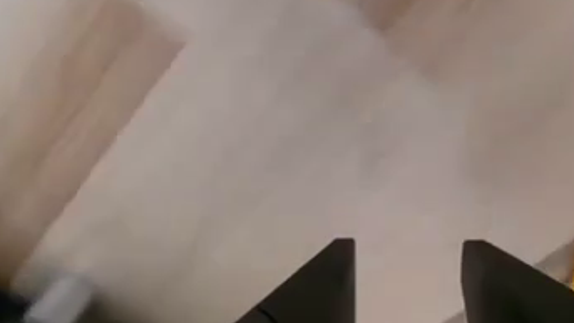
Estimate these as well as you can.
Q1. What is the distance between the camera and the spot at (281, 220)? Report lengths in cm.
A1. 13.0 centimeters

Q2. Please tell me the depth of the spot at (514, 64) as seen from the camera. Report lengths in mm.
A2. 99 millimeters

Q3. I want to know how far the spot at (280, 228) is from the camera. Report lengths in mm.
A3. 132 millimeters

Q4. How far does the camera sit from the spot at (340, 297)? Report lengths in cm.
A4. 8.2 centimeters

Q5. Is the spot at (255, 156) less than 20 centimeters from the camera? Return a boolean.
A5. true

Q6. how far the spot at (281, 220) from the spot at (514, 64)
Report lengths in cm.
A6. 6.3 centimeters

